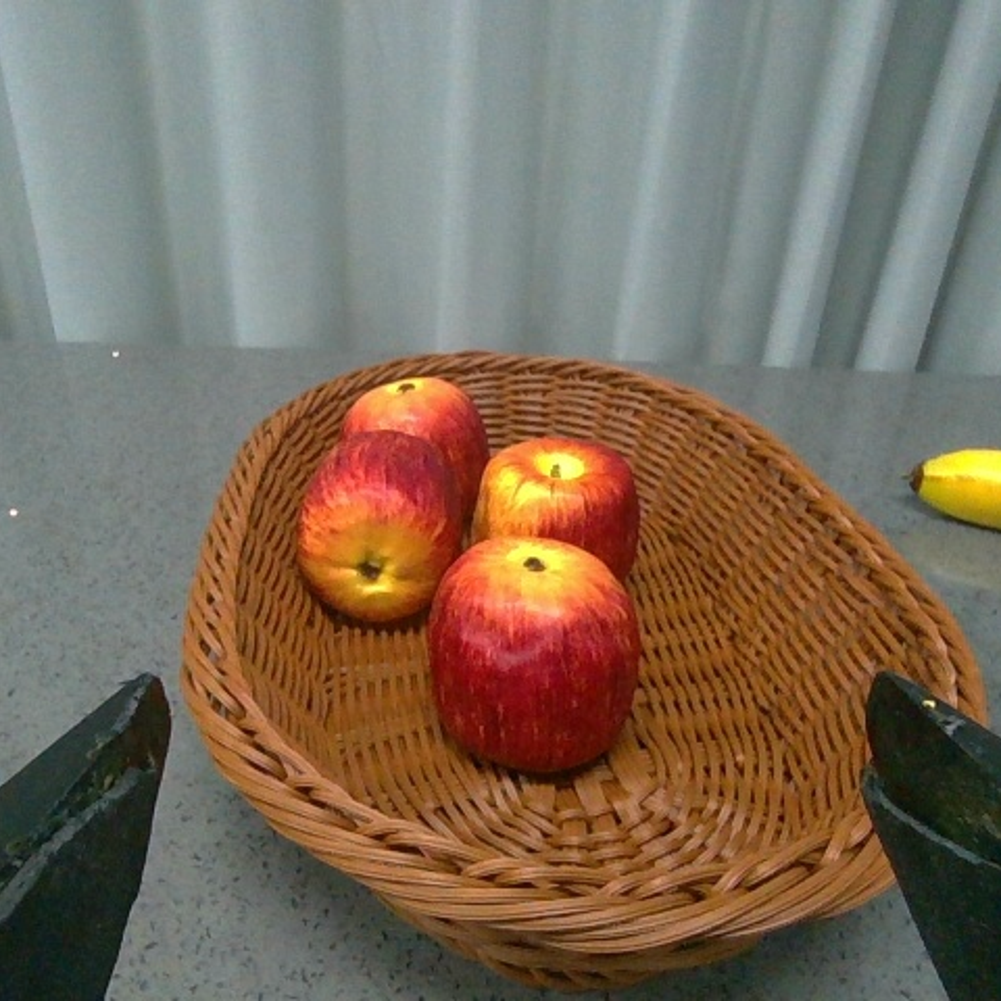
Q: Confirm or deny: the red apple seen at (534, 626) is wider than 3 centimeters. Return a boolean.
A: True
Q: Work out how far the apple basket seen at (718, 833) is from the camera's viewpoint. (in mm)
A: Approx. 246 millimeters
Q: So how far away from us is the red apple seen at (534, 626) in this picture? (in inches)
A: Approx. 9.6 inches
